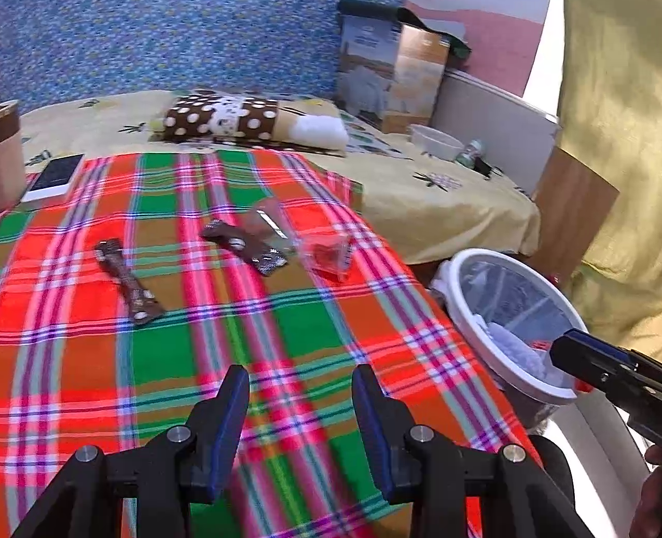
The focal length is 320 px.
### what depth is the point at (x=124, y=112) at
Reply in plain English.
Its depth is about 836 mm.

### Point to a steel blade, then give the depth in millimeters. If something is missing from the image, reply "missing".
missing

